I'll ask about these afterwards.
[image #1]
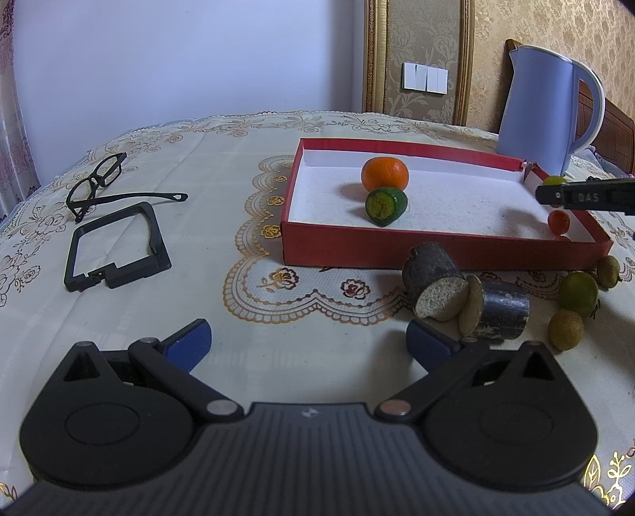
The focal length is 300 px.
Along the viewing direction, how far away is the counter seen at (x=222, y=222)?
I'd say 240 mm.
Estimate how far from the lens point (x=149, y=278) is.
184 mm or so.
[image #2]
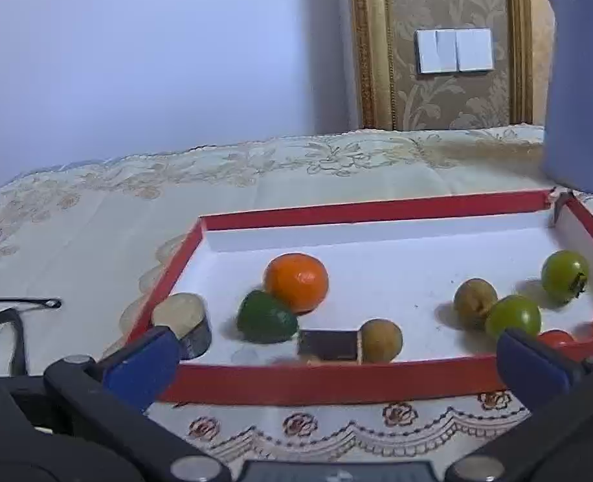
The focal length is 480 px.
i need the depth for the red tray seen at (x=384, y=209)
Estimated at 390 mm.
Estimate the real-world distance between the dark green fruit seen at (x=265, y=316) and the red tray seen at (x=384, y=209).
153 mm
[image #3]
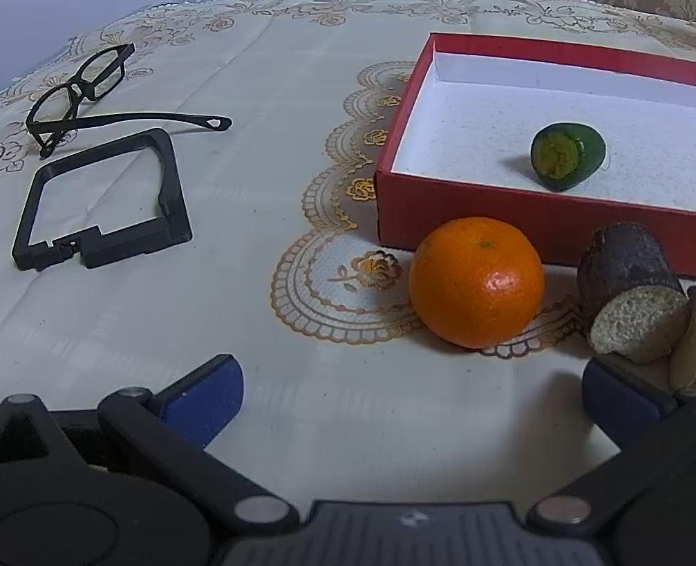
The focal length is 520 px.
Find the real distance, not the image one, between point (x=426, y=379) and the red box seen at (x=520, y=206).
Roughly 67 mm.
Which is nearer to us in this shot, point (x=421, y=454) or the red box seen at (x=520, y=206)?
Going with point (x=421, y=454).
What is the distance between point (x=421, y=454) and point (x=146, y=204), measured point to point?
Roughly 178 mm in a straight line.
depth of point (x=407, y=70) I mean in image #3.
Point (x=407, y=70) sits about 349 mm away.
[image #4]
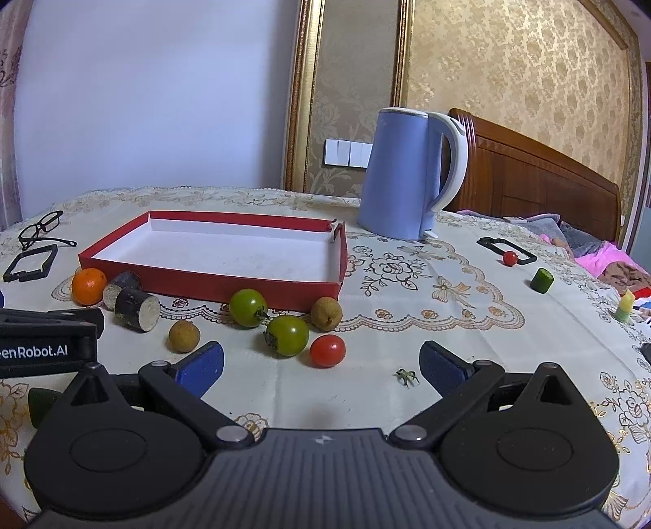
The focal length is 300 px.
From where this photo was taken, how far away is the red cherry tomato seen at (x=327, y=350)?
Around 224 mm.
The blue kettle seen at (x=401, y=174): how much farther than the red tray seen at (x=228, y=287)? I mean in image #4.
199 mm, approximately.
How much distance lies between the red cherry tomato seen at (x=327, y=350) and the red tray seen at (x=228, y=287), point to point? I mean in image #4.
118 mm or so.
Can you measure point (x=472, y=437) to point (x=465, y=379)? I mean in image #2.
I get 31 mm.
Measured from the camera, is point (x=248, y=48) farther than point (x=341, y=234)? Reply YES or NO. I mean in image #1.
YES
